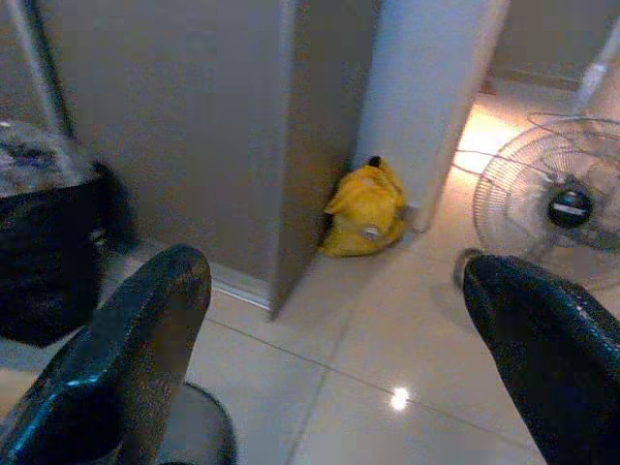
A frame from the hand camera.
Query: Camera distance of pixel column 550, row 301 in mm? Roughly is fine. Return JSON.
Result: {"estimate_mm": 72}
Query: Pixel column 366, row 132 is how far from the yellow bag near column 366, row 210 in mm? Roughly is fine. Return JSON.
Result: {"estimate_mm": 264}
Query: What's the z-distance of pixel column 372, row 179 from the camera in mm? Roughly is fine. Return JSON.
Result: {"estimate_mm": 1095}
